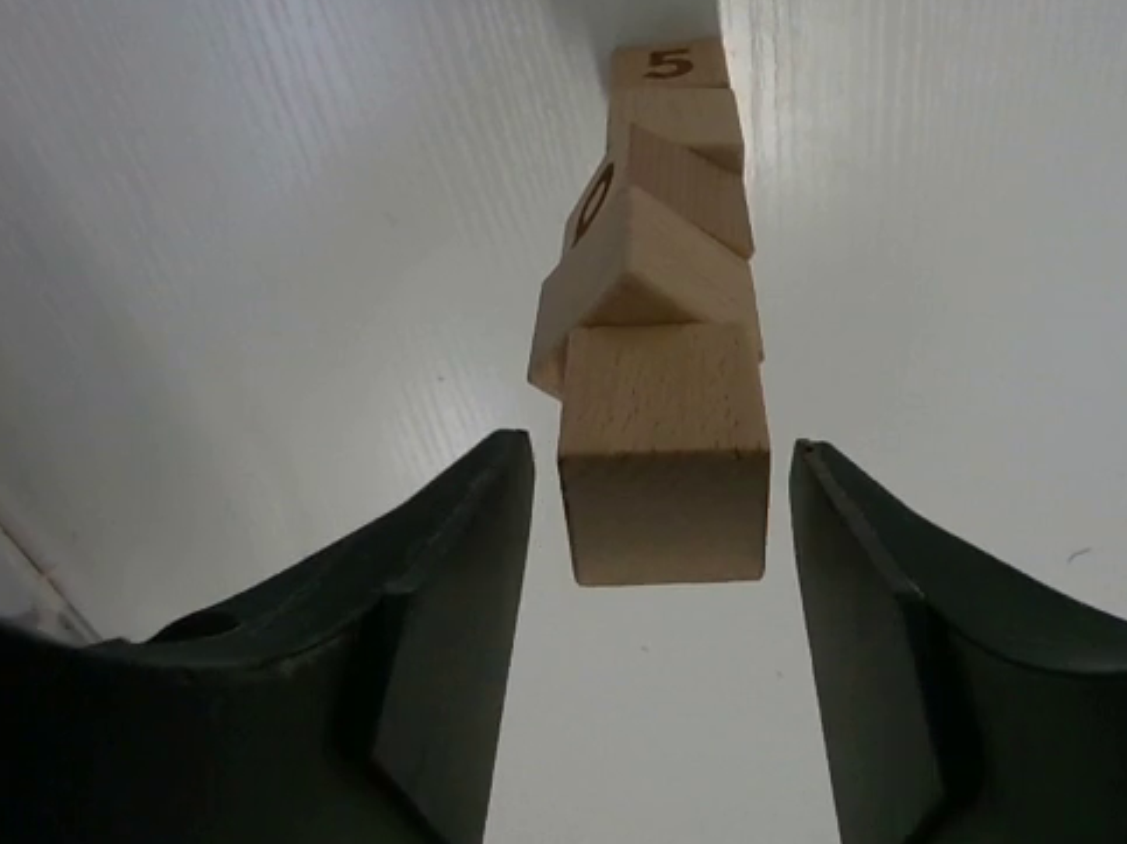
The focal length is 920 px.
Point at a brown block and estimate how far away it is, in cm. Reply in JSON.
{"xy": [640, 266], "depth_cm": 14.9}
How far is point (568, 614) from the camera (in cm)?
39.9
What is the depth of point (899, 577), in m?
0.086
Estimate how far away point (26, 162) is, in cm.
25.9
